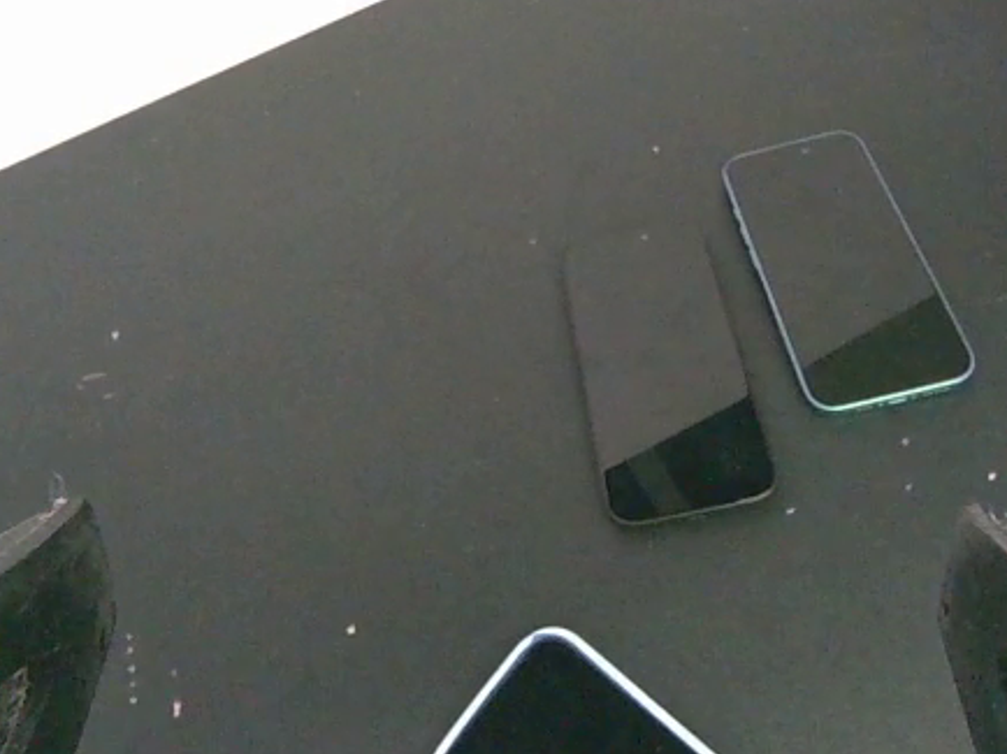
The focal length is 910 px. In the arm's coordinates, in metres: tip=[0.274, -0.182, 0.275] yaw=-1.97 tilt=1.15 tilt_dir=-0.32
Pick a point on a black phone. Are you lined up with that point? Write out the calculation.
Black phone: pixel (555, 725)
Spot straight below the gripper: below the picture
Offset right in the picture ~ -0.037 m
Offset up in the picture ~ 0.042 m
Picture right, in the arm's axes = (cos(yaw), sin(yaw)) = (cos(-1.97), sin(-1.97)) = (-0.389, -0.921)
Picture up, in the arm's axes = (-sin(yaw), cos(yaw)) = (0.921, -0.389)
Move = offset right * picture right + offset up * picture up = -0.037 * (-0.389, -0.921) + 0.042 * (0.921, -0.389) = (0.053, 0.018) m
New position = tip + move = (0.274, -0.182) + (0.053, 0.018) = (0.327, -0.164) m
Length of the move = sqrt(0.053**2 + 0.018**2) = 0.056 m
Lined up (within 0.02 m)? 0.056 >= 0.02, so no
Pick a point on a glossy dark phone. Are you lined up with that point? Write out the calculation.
Glossy dark phone: pixel (871, 330)
Spot straight below the gripper: below the picture
Offset right in the picture ~ 0.104 m
Offset up in the picture ~ 0.191 m
Picture right, in the arm's axes = (cos(yaw), sin(yaw)) = (cos(-1.97), sin(-1.97)) = (-0.389, -0.921)
Picture up, in the arm's axes = (-sin(yaw), cos(yaw)) = (0.921, -0.389)
Move = offset right * picture right + offset up * picture up = 0.104 * (-0.389, -0.921) + 0.191 * (0.921, -0.389) = (0.135, -0.170) m
New position = tip + move = (0.274, -0.182) + (0.135, -0.170) = (0.409, -0.352) m
Length of the move = sqrt(0.135**2 + (-0.170)**2) = 0.217 m
Lined up (within 0.02 m)? 0.217 >= 0.02, so no
